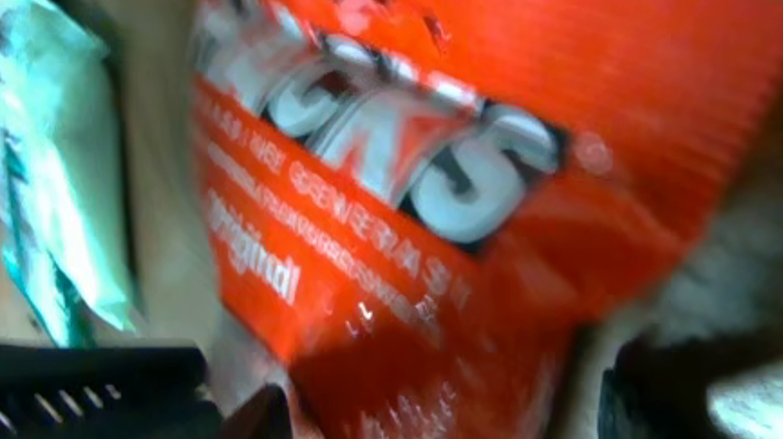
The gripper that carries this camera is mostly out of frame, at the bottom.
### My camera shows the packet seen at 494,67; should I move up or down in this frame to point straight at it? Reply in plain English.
Looks like up.

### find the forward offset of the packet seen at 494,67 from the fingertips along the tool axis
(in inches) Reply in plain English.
About 0.3 in, forward only.

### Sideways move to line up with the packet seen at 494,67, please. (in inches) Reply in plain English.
Should be 0.3 in right.

